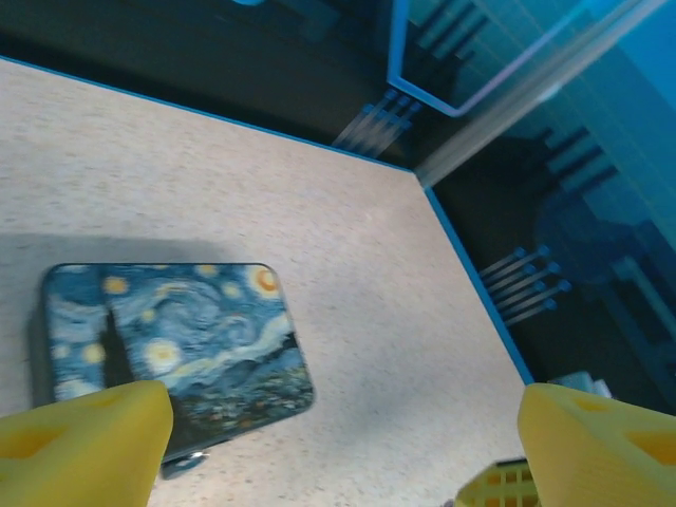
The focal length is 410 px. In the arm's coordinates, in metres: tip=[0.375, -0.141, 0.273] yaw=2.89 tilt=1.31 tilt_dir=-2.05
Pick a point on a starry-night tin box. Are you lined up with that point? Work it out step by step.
Starry-night tin box: pixel (205, 330)
Where the gripper would land if lowered vertically: below the image
Offset right in the image ~ 0.025 m
Offset up in the image ~ 0.120 m
Image right, in the arm's axes = (cos(yaw), sin(yaw)) = (cos(2.89), sin(2.89)) = (-0.969, 0.249)
Image up, in the arm's axes = (-sin(yaw), cos(yaw)) = (-0.249, -0.969)
Move = offset right * image right + offset up * image up = 0.025 * (-0.969, 0.249) + 0.120 * (-0.249, -0.969) = (-0.054, -0.110) m
New position = tip + move = (0.375, -0.141) + (-0.054, -0.110) = (0.321, -0.251) m
Distance to move = sqrt((-0.054)**2 + (-0.110)**2) = 0.123 m
Lined up (within 0.02 m)? 0.123 >= 0.02, so no
